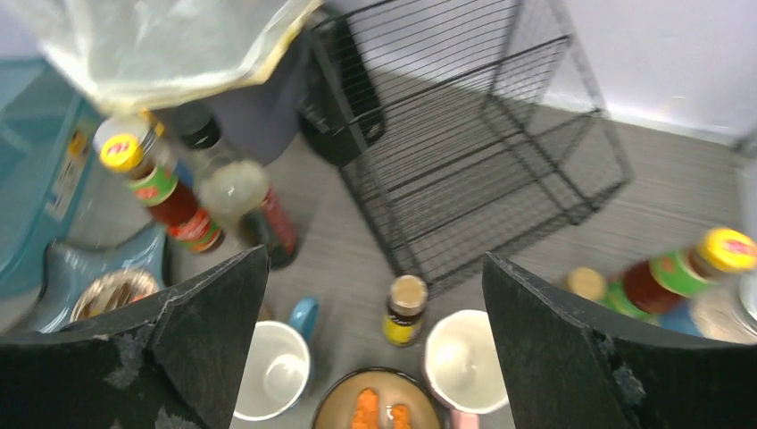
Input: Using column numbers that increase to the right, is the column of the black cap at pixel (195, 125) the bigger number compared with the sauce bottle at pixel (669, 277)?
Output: no
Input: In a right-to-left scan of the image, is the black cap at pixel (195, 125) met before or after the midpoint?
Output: after
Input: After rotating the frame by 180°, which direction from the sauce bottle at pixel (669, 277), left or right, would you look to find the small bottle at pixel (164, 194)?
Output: right
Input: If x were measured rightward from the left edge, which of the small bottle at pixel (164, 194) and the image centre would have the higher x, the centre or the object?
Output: the centre
